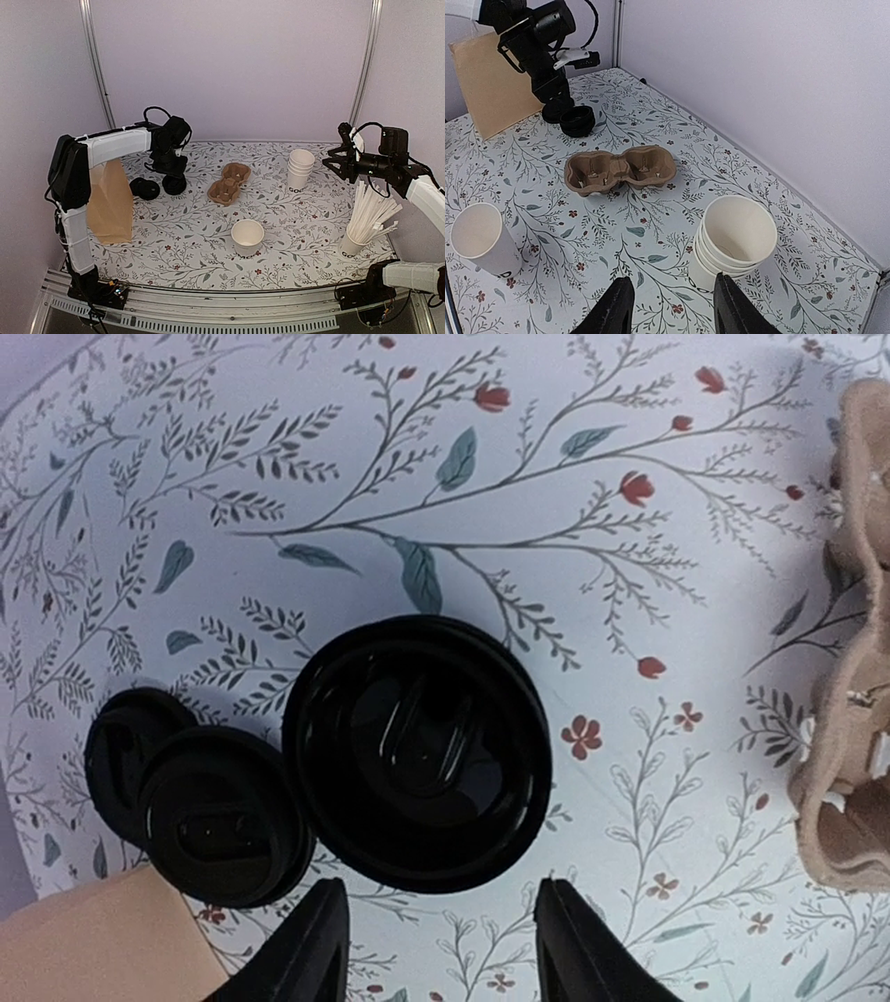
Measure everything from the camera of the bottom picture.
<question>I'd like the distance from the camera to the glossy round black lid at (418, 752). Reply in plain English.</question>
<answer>The glossy round black lid at (418, 752) has a depth from the camera of 6.2 inches.</answer>
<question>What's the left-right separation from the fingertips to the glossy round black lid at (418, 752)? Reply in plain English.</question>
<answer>The arm's lateral step to align the jaws with the glossy round black lid at (418, 752) is 0.3 inches left.</answer>
